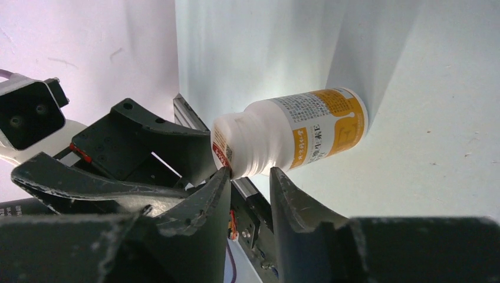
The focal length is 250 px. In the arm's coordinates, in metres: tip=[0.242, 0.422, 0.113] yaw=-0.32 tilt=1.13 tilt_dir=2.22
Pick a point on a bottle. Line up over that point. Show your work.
Bottle: at (294, 129)
Spot straight below the gripper: (290, 161)
Offset right in the picture ≈ 0.001 m
Offset up in the picture ≈ 0.022 m
Picture right, in the arm's axes = (cos(yaw), sin(yaw)) = (cos(-0.32), sin(-0.32)) = (0.949, -0.315)
Picture up, in the arm's axes = (-sin(yaw), cos(yaw)) = (0.315, 0.949)
Move = offset right × picture right + offset up × picture up = 0.001 × (0.949, -0.315) + 0.022 × (0.315, 0.949) = (0.008, 0.021) m
Goal = tip + move = (0.242, 0.422) + (0.008, 0.021) = (0.250, 0.443) m
Length of the move = √(0.008² + 0.021²) = 0.022 m
Already lined up (within 0.02 m)? 0.022 ≥ 0.02, so no
